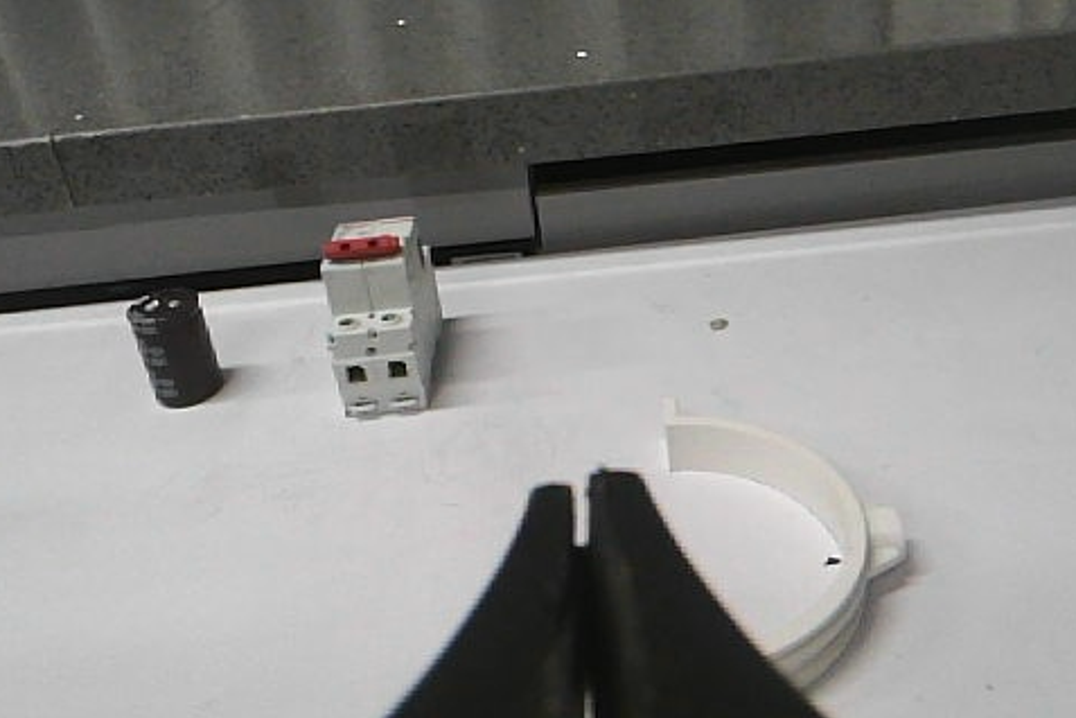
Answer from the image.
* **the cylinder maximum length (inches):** 2
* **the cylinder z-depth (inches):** 19
